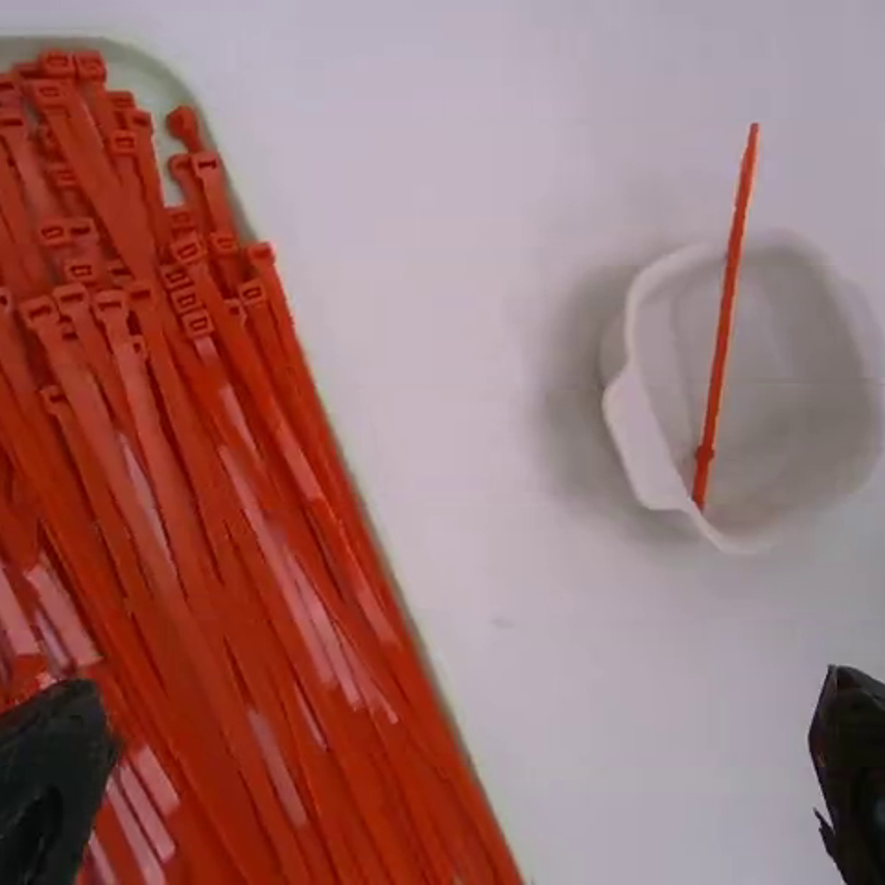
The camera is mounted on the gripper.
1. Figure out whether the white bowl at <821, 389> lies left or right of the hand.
Right for the white bowl at <821, 389>.
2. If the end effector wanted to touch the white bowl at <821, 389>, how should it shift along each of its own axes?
Shift 21.3 centimeters to the right, 8.2 centimeters down and 32.4 centimeters forward.
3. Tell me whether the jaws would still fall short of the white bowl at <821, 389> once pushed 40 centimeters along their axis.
no
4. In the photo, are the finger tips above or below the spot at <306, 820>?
The finger tips appear above the spot at <306, 820> in the photo.
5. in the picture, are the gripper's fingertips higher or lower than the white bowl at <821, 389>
In the picture, the gripper's fingertips appear lower than the white bowl at <821, 389>.
